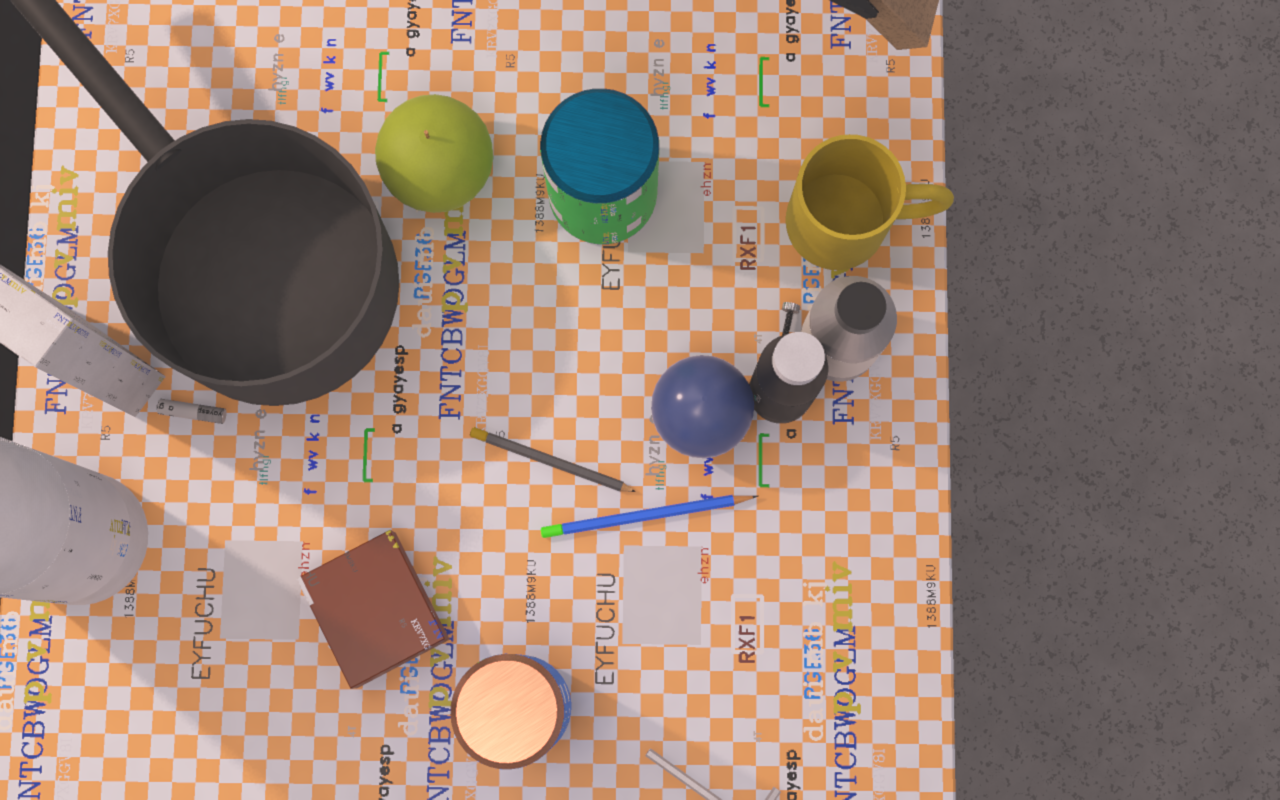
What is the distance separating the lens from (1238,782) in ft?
5.963

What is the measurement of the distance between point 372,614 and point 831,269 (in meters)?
0.381

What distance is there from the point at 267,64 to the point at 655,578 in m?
0.443

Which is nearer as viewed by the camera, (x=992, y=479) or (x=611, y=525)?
(x=611, y=525)

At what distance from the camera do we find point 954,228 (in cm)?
191.4

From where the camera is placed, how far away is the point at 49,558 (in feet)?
3.067

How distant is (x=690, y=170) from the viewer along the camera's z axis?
3.744ft

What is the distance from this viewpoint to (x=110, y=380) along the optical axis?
3.396 feet

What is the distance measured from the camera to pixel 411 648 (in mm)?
1062

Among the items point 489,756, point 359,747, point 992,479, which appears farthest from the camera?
point 992,479

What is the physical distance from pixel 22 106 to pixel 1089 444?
1193 millimetres

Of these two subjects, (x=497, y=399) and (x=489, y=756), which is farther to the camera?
(x=497, y=399)

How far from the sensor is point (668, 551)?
3.610ft

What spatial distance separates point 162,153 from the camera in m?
1.043

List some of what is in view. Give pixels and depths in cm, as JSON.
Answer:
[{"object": "pencil", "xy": [643, 515], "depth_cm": 109.7}]

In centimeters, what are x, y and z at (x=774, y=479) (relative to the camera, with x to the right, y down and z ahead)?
(8.9, 5.3, 110.8)

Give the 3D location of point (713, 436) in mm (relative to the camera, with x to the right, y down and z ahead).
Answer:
(46, 23, 1055)

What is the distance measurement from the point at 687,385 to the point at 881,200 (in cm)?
19.7
